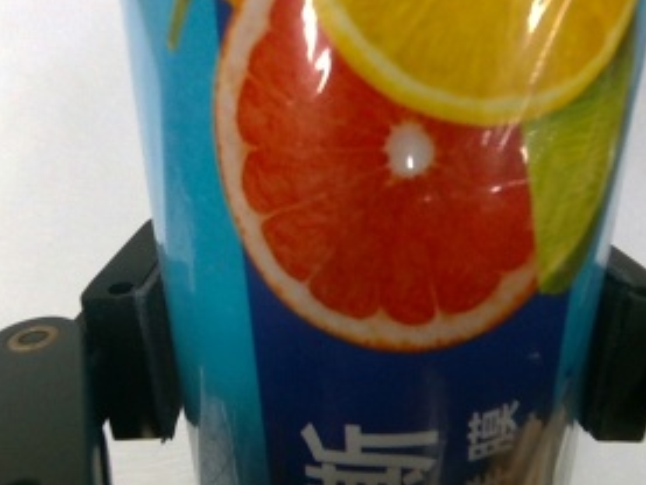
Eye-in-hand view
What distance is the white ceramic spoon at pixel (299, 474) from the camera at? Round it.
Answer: no white ceramic spoon visible
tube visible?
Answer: yes
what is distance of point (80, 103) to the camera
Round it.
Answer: 20 cm
